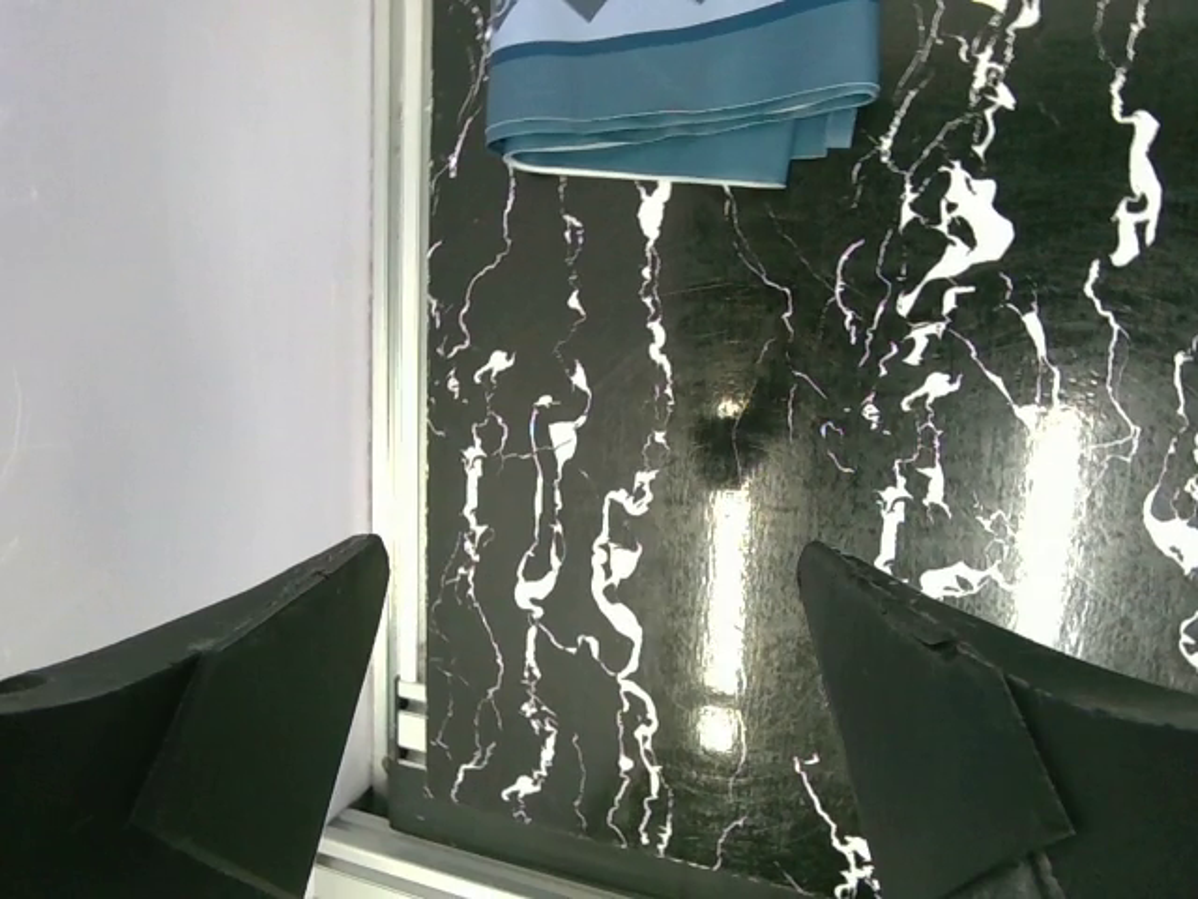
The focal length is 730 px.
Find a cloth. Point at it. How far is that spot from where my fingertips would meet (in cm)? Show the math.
Where the fingertips would meet: at (592, 551), depth ≈ 14.9 cm
Cloth: at (708, 92), depth ≈ 28.6 cm
Forward = object depth − fingertip depth = 28.6 − 14.9 = 13.7 cm
Right of the fingertips ≈ 4.4 cm
Down from the fingertips ≈ -16.3 cm
Distance = √(forward² + right² + down²) = √(13.7² + 4.4² + (-16.3)²) = 21.7 cm
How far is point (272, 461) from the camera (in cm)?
34.8
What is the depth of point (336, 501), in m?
0.387
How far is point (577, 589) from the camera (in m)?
0.345
